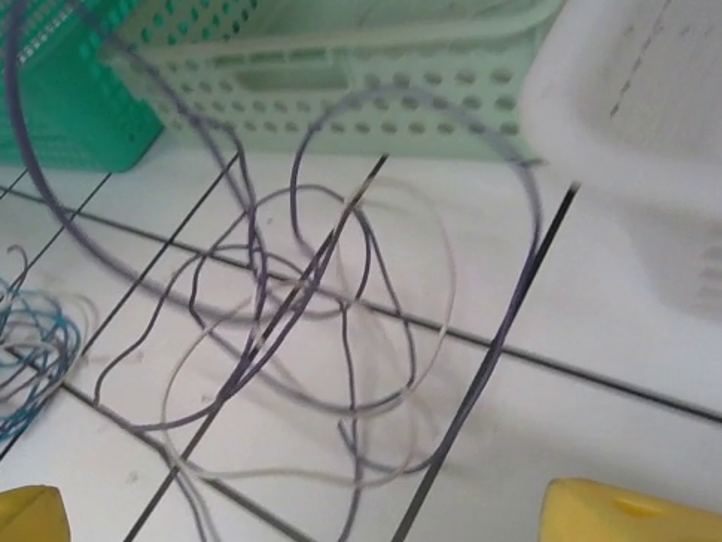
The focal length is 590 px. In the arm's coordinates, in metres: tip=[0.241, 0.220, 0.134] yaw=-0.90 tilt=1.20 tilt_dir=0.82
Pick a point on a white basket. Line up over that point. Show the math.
White basket: pixel (625, 87)
Where the gripper would land: below the image
Error right in the image ~ 0.095 m
Error up in the image ~ 0.129 m
Image right, in the arm's axes = (cos(yaw), sin(yaw)) = (cos(-0.90), sin(-0.90)) = (0.622, -0.783)
Image up, in the arm's axes = (-sin(yaw), cos(yaw)) = (0.783, 0.622)
Move = error right * image right + error up * image up = 0.095 * (0.622, -0.783) + 0.129 * (0.783, 0.622) = (0.160, 0.006) m
Target = tip + move = (0.241, 0.220) + (0.160, 0.006) = (0.401, 0.226) m
Distance to move = sqrt(0.160**2 + 0.006**2) = 0.160 m
Lined up already (within 0.02 m)? 0.160 >= 0.02, so no
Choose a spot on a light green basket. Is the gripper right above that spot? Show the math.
Light green basket: pixel (265, 24)
Where the gripper would land: below the image
Error right in the image ~ -0.057 m
Error up in the image ~ 0.418 m
Image right, in the arm's axes = (cos(yaw), sin(yaw)) = (cos(-0.90), sin(-0.90)) = (0.622, -0.783)
Image up, in the arm's axes = (-sin(yaw), cos(yaw)) = (0.783, 0.622)
Move = error right * image right + error up * image up = -0.057 * (0.622, -0.783) + 0.418 * (0.783, 0.622) = (0.292, 0.305) m
Target = tip + move = (0.241, 0.220) + (0.292, 0.305) = (0.533, 0.525) m
Distance to move = sqrt(0.292**2 + 0.305**2) = 0.422 m
Lined up (within 0.02 m)? 0.422 >= 0.02, so no
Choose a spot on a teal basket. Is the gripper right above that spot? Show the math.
Teal basket: pixel (93, 131)
Where the gripper would land: below the image
Error right in the image ~ -0.158 m
Error up in the image ~ 0.288 m
Image right, in the arm's axes = (cos(yaw), sin(yaw)) = (cos(-0.90), sin(-0.90)) = (0.622, -0.783)
Image up, in the arm's axes = (-sin(yaw), cos(yaw)) = (0.783, 0.622)
Move = error right * image right + error up * image up = -0.158 * (0.622, -0.783) + 0.288 * (0.783, 0.622) = (0.127, 0.303) m
Target = tip + move = (0.241, 0.220) + (0.127, 0.303) = (0.368, 0.523) m
Distance to move = sqrt(0.127**2 + 0.303**2) = 0.329 m
Lined up (within 0.02 m)? 0.329 >= 0.02, so no
